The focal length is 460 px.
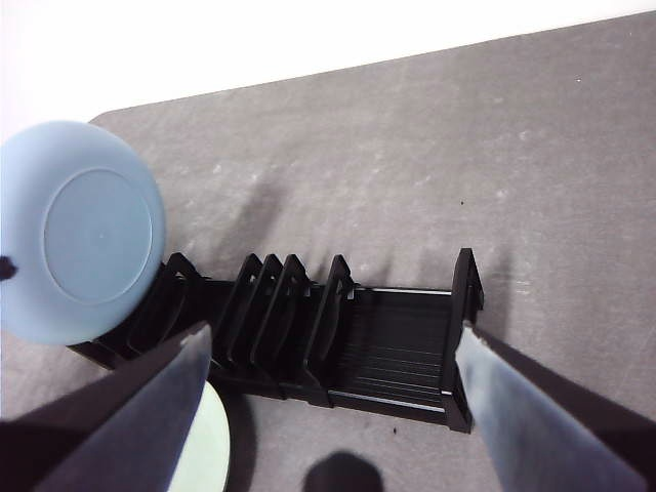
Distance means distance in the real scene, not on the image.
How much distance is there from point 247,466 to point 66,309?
19.8cm

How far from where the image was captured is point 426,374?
1.259 feet

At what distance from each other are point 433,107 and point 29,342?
1.985ft

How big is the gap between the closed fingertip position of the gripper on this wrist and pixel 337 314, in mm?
288

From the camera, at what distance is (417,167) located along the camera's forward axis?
538 millimetres

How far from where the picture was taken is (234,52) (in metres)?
0.764

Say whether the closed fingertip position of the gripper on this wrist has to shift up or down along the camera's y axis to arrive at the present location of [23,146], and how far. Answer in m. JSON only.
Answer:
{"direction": "up", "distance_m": 0.097}

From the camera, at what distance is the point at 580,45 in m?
0.559

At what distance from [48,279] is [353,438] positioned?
265 millimetres

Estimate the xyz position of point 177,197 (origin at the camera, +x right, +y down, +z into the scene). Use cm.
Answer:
(-23.2, -6.9, 67.8)

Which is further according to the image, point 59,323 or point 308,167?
point 308,167

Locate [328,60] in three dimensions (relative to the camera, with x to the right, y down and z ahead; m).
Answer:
(-0.012, -0.289, 0.730)

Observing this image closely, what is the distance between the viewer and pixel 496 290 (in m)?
0.412

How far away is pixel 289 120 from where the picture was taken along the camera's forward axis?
2.267 ft

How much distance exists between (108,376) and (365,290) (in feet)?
1.157

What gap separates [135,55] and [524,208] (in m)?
0.717

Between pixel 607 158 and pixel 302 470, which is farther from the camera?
pixel 607 158

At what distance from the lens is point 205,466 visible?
0.407 m

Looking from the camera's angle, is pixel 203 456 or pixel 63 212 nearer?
pixel 63 212

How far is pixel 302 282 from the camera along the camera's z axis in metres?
0.452

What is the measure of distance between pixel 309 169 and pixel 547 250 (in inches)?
12.35

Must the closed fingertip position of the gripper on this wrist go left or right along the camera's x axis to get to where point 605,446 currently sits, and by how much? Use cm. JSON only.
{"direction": "right", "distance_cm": 4.2}

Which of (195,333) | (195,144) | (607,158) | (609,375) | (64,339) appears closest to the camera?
(195,333)

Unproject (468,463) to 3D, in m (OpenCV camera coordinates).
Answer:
(0.097, 0.161, 0.340)

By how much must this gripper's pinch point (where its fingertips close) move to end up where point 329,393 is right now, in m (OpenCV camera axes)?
(-0.005, 0.099, 0.255)

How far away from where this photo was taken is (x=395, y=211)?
1.676 feet

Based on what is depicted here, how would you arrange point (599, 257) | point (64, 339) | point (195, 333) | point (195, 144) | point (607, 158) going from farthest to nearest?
point (195, 144) → point (607, 158) → point (599, 257) → point (64, 339) → point (195, 333)
